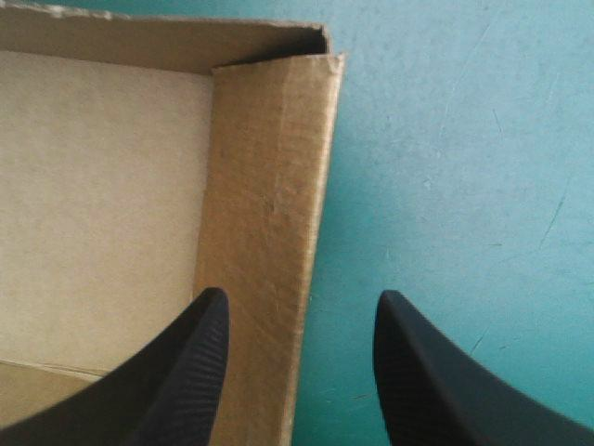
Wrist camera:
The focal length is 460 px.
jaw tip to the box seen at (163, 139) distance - 15.4 centimetres.
